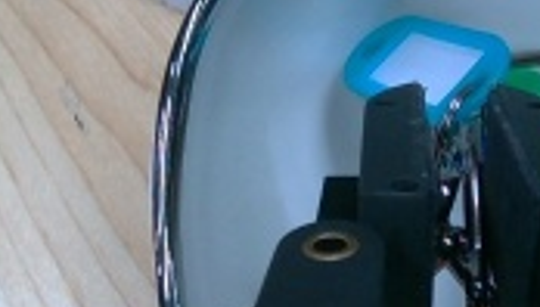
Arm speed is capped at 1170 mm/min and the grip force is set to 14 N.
Judging by depth only, is point (x=262, y=13) nearer to the viewer than point (x=408, y=277)? (yes/no)
Answer:
no
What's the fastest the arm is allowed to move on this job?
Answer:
The arm speed is capped at 1170 mm/min.
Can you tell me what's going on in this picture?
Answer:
A black gripper reaches into a white, dark-rimmed container on a wooden surface, where there is a blue tag with a pale centre and some shiny metal pieces.
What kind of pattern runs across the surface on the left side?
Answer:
Wood grain
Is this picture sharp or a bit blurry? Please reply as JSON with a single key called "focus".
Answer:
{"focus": "a bit blurry"}
From where this photo was taken, how far away is the light blue tag @ (x=420, y=63)?
Answer:
Roughly 0.135 m from the viewpoint.
